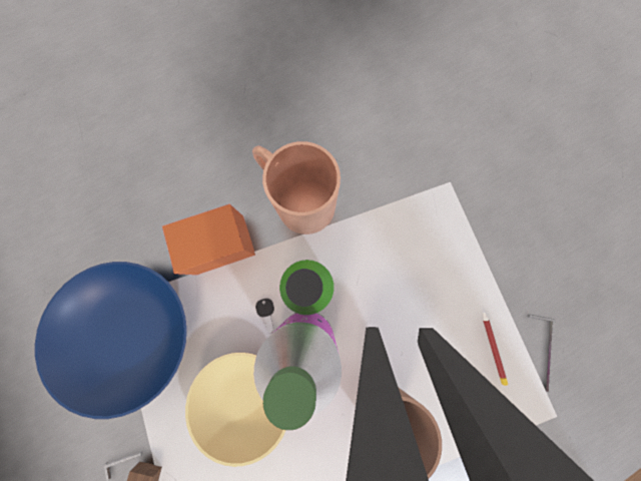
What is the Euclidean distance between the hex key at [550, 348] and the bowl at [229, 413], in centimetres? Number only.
38.6
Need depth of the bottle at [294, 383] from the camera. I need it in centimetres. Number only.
15.7
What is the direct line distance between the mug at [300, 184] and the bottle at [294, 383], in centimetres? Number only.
25.8
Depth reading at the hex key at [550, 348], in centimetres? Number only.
33.3
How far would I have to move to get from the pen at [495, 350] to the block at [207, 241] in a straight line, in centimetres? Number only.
35.4
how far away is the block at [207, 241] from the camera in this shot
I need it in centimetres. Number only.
30.1
